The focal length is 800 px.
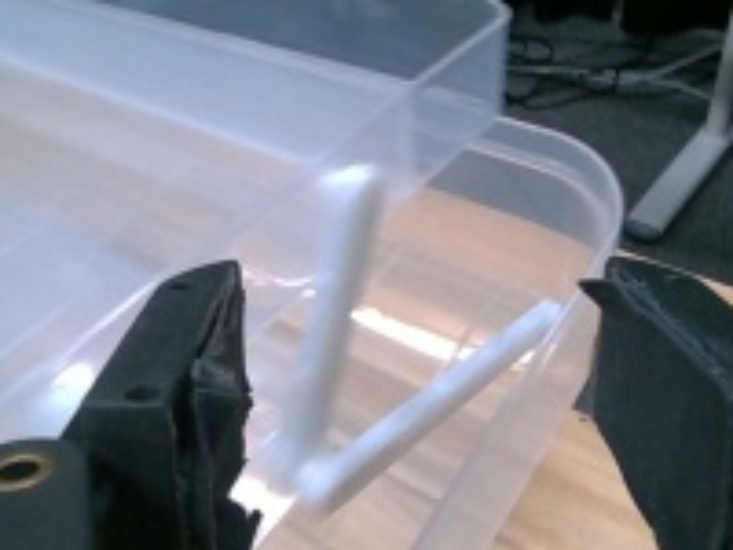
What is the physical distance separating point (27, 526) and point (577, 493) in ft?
0.916

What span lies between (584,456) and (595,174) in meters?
0.129

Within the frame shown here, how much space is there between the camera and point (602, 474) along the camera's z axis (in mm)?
313

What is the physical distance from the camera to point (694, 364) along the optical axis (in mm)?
77

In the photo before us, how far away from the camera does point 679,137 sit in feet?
5.387

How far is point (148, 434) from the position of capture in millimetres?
69

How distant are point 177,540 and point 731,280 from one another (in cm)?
139.5

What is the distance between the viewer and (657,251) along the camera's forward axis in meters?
1.384

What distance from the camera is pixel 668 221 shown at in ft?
4.621

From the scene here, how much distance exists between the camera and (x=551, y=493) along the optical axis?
310 millimetres

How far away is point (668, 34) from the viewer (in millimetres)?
1982

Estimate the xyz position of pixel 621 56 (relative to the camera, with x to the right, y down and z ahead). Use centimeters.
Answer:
(61.5, -52.7, 192.1)

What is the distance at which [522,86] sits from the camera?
6.085 feet

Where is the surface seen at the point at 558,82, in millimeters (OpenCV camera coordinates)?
(450, -450, 1861)

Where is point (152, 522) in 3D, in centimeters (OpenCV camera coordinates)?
(-1.9, 2.2, 7.2)
